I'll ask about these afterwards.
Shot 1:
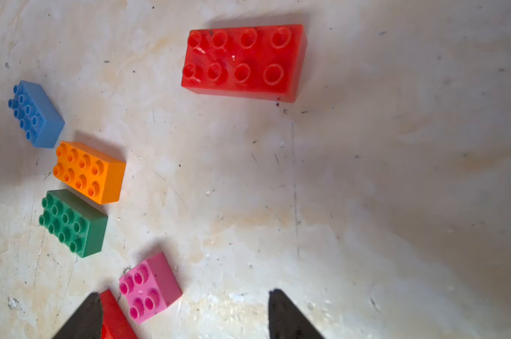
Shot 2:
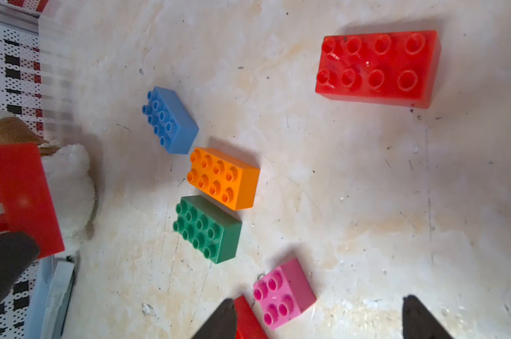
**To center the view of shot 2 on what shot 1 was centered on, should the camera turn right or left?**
right

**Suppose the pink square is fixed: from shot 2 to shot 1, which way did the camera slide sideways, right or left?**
right

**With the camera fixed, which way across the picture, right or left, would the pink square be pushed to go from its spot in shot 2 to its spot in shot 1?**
left

